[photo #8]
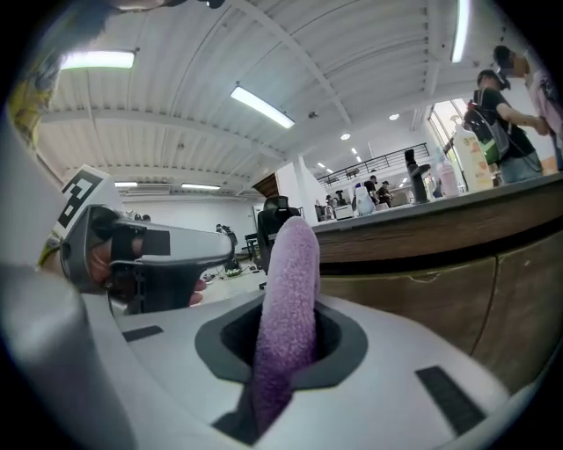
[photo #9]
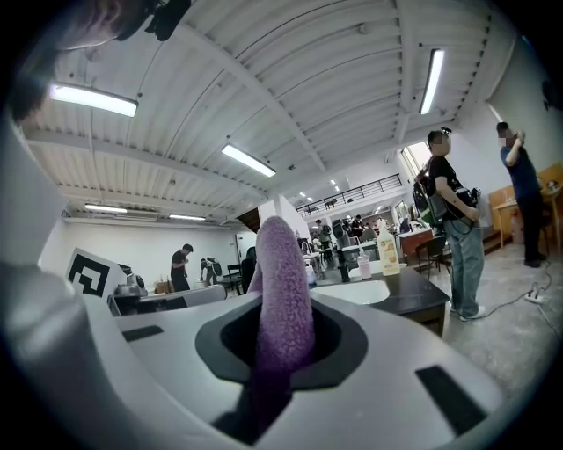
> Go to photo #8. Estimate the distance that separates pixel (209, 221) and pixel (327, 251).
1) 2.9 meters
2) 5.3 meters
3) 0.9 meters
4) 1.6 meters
2)
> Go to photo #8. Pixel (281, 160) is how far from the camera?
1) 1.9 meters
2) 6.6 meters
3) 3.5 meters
3)
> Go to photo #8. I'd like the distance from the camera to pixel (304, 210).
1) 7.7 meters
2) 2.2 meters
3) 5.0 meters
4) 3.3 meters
4)
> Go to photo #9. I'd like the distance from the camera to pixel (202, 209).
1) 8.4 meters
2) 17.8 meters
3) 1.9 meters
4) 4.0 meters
4)
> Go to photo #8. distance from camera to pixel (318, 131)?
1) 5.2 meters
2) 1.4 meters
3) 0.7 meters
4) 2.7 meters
4)
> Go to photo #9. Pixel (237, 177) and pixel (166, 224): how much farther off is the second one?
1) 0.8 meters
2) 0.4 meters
1)
